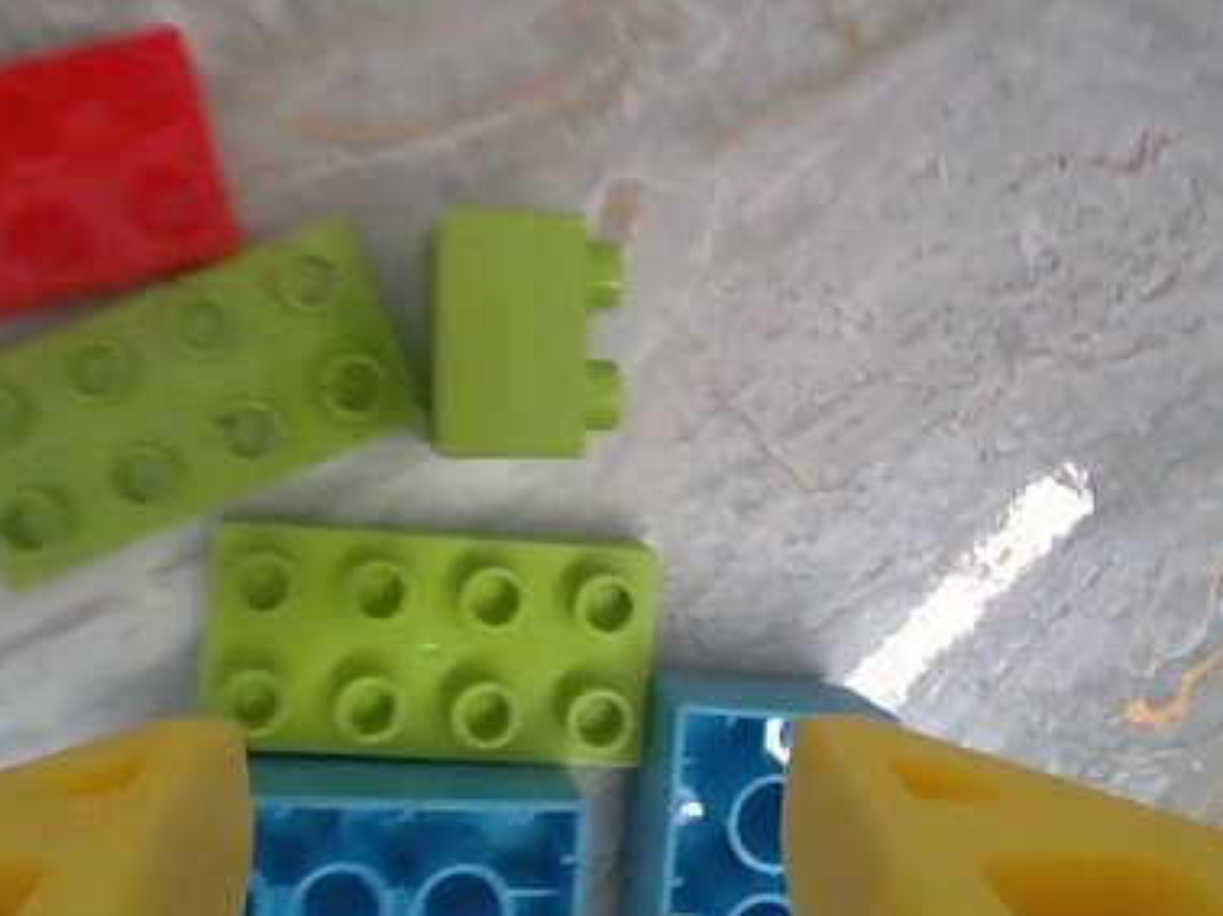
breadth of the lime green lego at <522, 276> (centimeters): 2.0
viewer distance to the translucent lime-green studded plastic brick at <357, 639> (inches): 7.0
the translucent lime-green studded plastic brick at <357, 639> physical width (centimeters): 3.1
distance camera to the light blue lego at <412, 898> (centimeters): 16.6
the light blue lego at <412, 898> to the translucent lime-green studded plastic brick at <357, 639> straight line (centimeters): 3.4
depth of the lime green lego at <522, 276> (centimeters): 16.4
